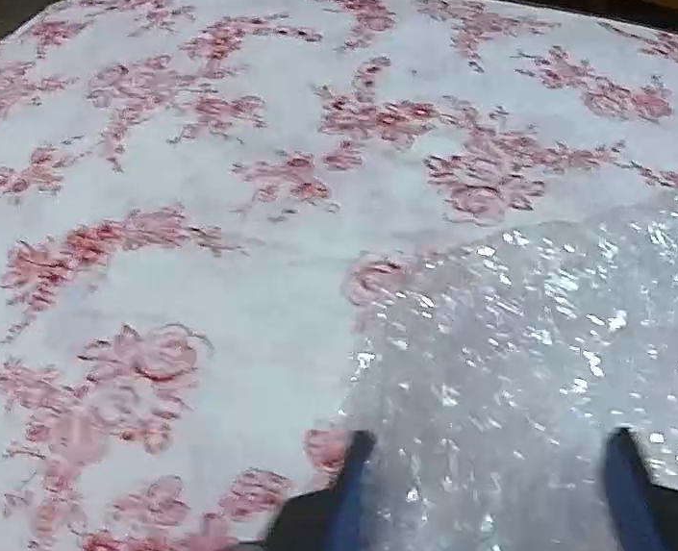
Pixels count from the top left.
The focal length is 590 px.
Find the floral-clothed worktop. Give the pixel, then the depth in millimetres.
(134,214), 179mm
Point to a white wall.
not found
